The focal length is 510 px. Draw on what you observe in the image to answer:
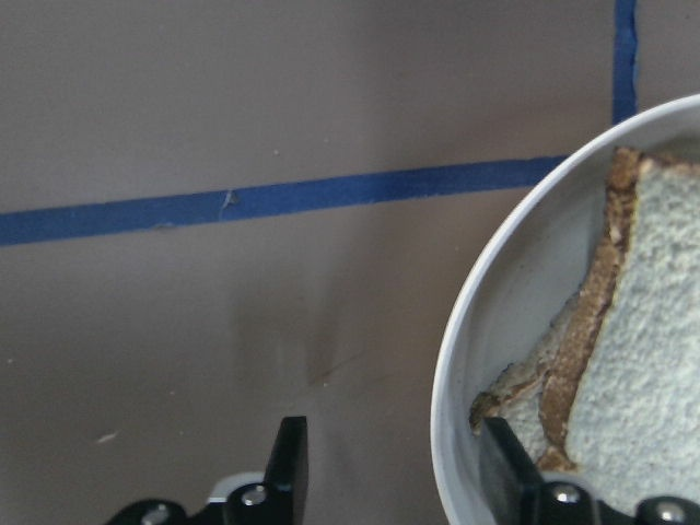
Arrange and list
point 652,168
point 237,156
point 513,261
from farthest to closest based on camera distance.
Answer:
point 513,261
point 237,156
point 652,168

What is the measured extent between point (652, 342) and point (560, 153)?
0.229ft

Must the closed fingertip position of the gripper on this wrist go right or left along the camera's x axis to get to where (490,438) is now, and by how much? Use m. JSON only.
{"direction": "right", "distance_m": 0.029}

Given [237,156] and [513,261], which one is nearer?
[237,156]

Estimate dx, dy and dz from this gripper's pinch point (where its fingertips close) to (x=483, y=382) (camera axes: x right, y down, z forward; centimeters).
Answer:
(3.5, -1.5, 2.3)

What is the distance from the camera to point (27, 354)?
0.162m

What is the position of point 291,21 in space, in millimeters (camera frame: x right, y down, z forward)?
(-19, -74, 155)

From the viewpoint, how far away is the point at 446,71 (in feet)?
0.544

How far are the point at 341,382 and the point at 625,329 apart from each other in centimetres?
9.4

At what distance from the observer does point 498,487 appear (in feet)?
0.472

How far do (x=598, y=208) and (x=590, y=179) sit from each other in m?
0.016

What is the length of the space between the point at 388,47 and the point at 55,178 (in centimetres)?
11.0

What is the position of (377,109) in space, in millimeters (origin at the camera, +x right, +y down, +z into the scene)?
(8, -50, 165)

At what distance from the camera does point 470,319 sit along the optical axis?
0.179 meters

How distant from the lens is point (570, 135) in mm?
178

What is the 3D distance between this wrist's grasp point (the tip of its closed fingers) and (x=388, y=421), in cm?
2.9

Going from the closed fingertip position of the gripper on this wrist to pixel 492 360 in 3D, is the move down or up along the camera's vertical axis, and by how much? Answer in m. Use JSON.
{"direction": "up", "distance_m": 0.023}

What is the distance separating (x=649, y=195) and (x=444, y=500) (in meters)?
0.112

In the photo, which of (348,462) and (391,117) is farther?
(348,462)

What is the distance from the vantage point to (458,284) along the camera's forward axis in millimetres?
182

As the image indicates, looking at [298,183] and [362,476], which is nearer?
[298,183]

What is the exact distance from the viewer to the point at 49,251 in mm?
156

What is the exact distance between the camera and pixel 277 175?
0.537 feet

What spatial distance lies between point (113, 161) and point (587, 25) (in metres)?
0.161

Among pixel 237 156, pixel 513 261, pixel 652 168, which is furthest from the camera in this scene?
pixel 513 261

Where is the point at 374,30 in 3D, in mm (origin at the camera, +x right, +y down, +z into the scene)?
(7, -74, 160)

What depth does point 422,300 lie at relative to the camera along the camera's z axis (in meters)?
0.181
